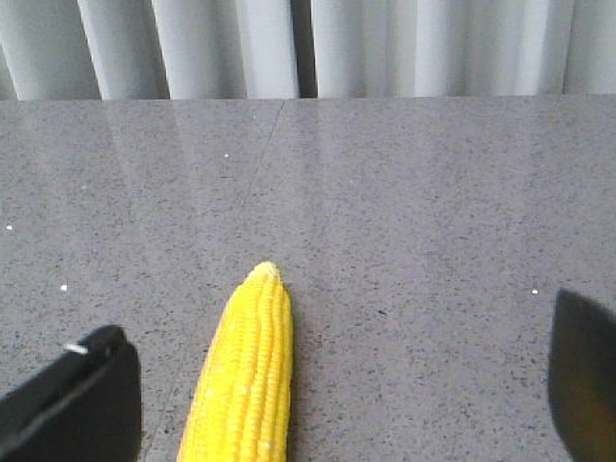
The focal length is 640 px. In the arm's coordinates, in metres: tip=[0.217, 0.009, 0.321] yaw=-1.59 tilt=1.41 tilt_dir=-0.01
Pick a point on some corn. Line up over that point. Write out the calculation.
Corn: pixel (230, 457)
Spot straight below the gripper: below the picture
Offset right in the picture ≈ -0.064 m
Offset up in the picture ≈ 0.109 m
Picture right, in the arm's axes = (cos(yaw), sin(yaw)) = (cos(-1.59), sin(-1.59)) = (-0.019, -1.000)
Picture up, in the arm's axes = (-sin(yaw), cos(yaw)) = (1.000, -0.019)
Move = offset right × picture right + offset up × picture up = -0.064 × (-0.019, -1.000) + 0.109 × (1.000, -0.019) = (0.110, 0.062) m
Goal = tip + move = (0.217, 0.009) + (0.110, 0.062) = (0.327, 0.071) m
Length of the move = √(0.110² + 0.062²) = 0.126 m
Lined up already (within 0.02 m)? 0.126 ≥ 0.02, so no
